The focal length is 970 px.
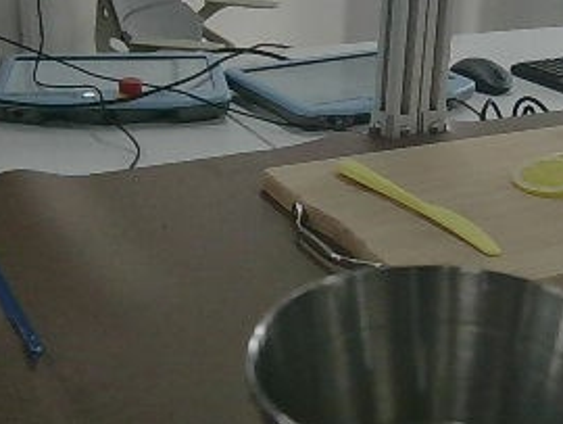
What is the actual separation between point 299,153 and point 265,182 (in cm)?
8.7

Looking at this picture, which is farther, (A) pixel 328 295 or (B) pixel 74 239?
(B) pixel 74 239

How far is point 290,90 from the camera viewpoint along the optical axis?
1.241m

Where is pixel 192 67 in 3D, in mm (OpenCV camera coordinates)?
(-118, -193, 1306)

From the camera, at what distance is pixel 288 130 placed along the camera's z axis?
1.176 meters

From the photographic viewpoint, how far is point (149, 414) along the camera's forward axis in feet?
1.537

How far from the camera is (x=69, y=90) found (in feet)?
4.007

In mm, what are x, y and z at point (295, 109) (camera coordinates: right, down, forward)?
(17, -125, 1185)

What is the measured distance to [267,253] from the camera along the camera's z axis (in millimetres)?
631

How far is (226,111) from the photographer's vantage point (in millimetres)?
1217

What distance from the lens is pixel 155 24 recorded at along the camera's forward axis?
223.7 centimetres

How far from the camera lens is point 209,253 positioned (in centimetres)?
62.9

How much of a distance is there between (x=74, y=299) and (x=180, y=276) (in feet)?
0.211

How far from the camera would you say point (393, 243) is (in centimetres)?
61.3

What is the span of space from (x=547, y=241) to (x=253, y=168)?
256 mm

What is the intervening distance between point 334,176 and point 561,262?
0.195 metres

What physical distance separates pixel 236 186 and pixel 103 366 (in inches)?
10.11

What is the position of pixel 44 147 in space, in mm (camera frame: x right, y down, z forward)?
(-263, -73, 1105)

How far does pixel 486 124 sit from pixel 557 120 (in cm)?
8.3
